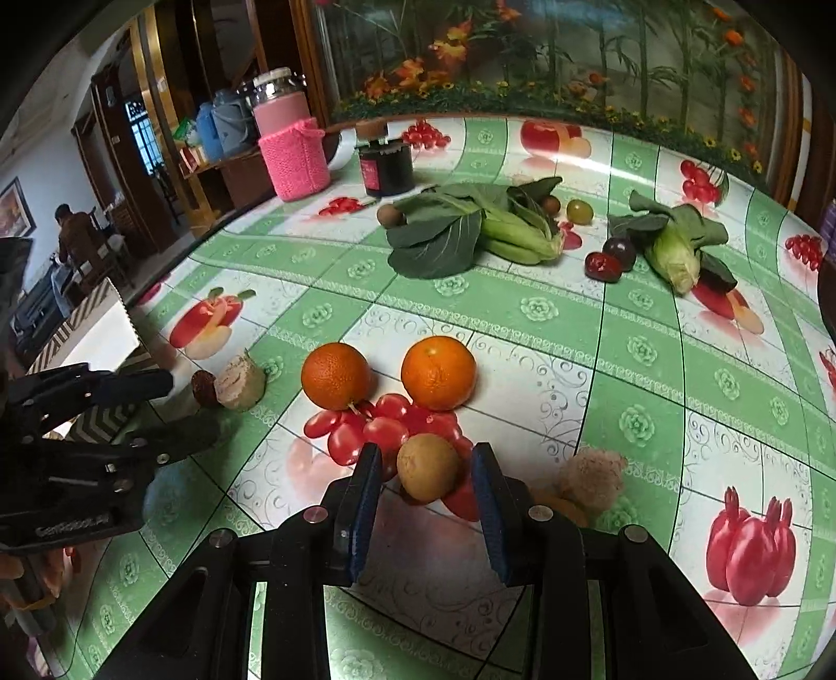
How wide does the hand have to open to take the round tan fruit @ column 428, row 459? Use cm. 2.3 centimeters.
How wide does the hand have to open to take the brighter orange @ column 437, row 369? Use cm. 3.2 centimeters.
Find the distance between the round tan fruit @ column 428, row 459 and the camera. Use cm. 11.1 centimeters.
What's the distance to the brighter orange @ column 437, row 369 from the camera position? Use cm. 13.0 centimeters.
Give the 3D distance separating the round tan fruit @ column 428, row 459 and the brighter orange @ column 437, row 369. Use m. 0.037 meters.
